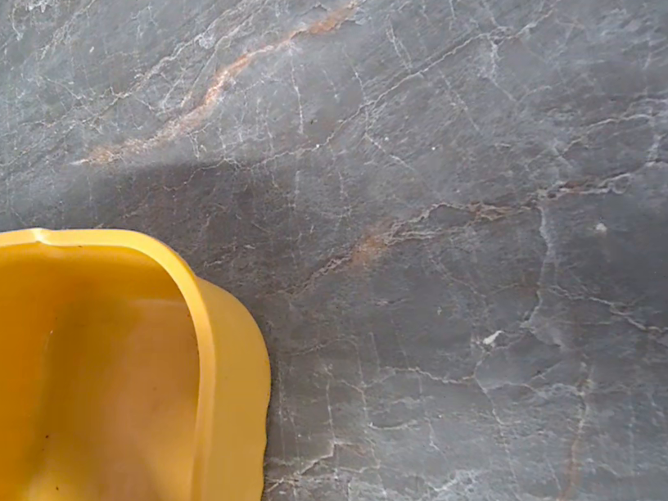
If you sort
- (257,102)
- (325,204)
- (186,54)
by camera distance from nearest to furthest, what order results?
(325,204)
(257,102)
(186,54)

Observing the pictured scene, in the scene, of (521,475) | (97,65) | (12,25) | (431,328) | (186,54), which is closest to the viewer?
(521,475)

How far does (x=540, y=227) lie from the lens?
0.209 metres

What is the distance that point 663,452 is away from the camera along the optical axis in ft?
0.601

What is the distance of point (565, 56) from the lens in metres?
0.219

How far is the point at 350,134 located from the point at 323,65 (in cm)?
3.5

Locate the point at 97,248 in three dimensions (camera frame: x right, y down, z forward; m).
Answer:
(-0.094, -0.001, 0.205)

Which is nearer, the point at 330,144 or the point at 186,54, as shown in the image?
the point at 330,144

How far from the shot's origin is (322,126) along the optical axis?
0.249m

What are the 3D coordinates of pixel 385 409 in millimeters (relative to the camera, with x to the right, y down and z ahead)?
(18, 57, 213)

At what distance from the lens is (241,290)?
0.810 ft

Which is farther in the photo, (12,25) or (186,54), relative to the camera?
(12,25)

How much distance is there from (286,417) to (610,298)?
0.123 metres

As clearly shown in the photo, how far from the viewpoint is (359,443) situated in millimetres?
214

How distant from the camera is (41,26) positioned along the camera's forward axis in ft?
1.120

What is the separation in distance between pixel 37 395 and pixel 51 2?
9.27 inches

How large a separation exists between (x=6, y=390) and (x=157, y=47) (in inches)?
7.48

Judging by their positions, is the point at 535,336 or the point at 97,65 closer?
the point at 535,336

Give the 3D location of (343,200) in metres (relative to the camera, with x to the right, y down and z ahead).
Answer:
(0.002, -0.019, 0.238)

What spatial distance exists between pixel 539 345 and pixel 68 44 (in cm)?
30.6

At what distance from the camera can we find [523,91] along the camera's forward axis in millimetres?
222

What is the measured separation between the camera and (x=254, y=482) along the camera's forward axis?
20.5 cm

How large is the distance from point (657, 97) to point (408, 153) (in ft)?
0.269
